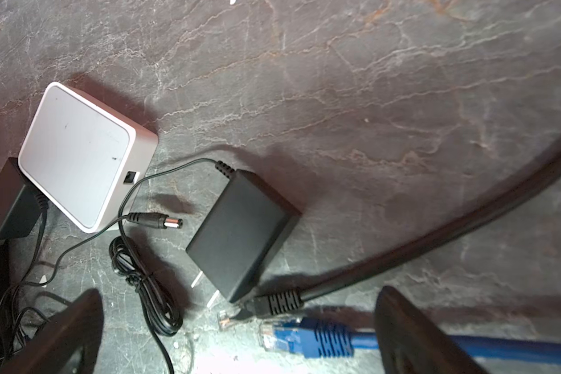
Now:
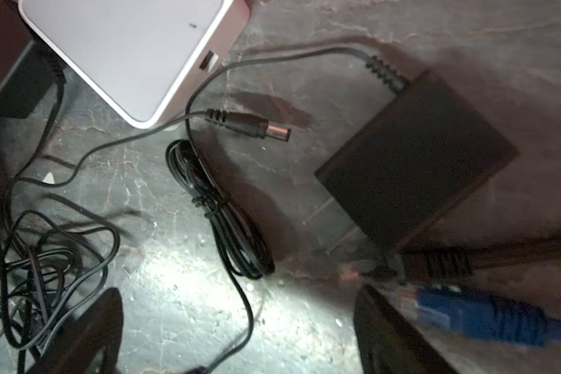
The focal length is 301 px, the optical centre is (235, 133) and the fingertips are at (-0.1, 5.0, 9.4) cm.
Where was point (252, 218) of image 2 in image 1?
[166, 288]
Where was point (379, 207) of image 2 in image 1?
[221, 268]
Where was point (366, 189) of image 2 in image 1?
[213, 255]
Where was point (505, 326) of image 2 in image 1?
[324, 344]
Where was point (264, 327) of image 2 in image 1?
out of view
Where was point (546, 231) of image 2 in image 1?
[351, 264]
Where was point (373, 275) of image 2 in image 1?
[239, 318]
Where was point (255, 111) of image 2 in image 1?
[165, 208]
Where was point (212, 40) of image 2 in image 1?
[126, 165]
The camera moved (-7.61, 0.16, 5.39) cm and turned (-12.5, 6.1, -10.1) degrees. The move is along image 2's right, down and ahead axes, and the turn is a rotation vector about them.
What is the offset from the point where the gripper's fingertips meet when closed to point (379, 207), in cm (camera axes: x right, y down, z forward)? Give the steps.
Match in image 1: (221, 268)
Lens distortion: small
Corrected for the turn = (221, 268) rotated by (12.5, -6.1, 10.1) degrees = (174, 190)
Shift in x = 174 − 379 = -205 px
Pixels from centre = 174 − 235 = -61 px
Depth = (focal length × move right − pixels from centre × move ahead) / shift = (301 × (-7.61) − (-61) × 5.39) / (-205) = (-2290.61 − (-328.79)) / (-205) = -1961.82 / (-205) = 9.6 cm
Right of the camera ≈ 4.6 cm
Down from the camera ≈ 2.2 cm
Offset = (right, down, depth) − fingertips = (4.6, 2.2, 9.6) − (-0.1, 5.0, 9.4) = (4.7, -2.8, 0.2) cm
Is that point where the fingertips would close? no
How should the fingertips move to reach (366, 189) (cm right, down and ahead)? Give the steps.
Match in image 1: (213, 255)
Lens distortion: small
Corrected for the turn = (213, 255) rotated by (12.5, -6.1, 10.1) degrees = (168, 177)
Shift in x = 168 − 366 = -198 px
Pixels from centre = 168 − 235 = -67 px
Depth = (focal length × move right − pixels from centre × move ahead) / shift = (301 × (-7.61) − (-67) × 5.39) / (-198) = (-2290.61 − (-361.13)) / (-198) = -1929.48 / (-198) = 9.7 cm
Right of the camera = (x − centre x) × depth / focal length = (366 − 235) × 9.7 / 301 = 4.2 cm
Down from the camera = (y − centre y) × depth / focal length = (189 − 133) × 9.7 / 301 = 1.8 cm
Offset = (right, down, depth) − fingertips = (4.2, 1.8, 9.7) − (-0.1, 5.0, 9.4) = (4.3, -3.2, 0.3) cm
Is that point where the fingertips would close? no
